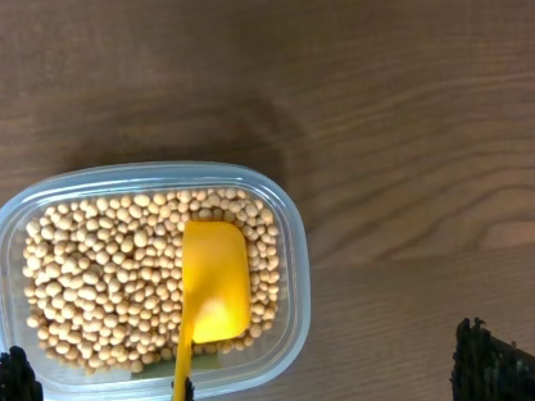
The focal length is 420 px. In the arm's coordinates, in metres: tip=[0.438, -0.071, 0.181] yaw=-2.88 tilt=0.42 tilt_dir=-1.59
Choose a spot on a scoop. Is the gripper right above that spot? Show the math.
Scoop: at (216, 264)
Where the gripper would land: (203, 293)
Gap right in the image ≈ 0.007 m
Gap up in the image ≈ 0.015 m
Image right, in the arm's axes = (cos(yaw), sin(yaw)) = (cos(-2.88), sin(-2.88)) = (-0.966, -0.259)
Image up, in the arm's axes = (-sin(yaw), cos(yaw)) = (0.259, -0.966)
Move = gap right · image right + gap up · image up = 0.007 · (-0.966, -0.259) + 0.015 · (0.259, -0.966) = (-0.003, -0.016) m
New position = tip + move = (0.438, -0.071) + (-0.003, -0.016) = (0.435, -0.087) m
Length of the move = √((-0.003)² + (-0.016)²) = 0.016 m
Lined up (within 0.02 m)? 0.016 < 0.02, so yes
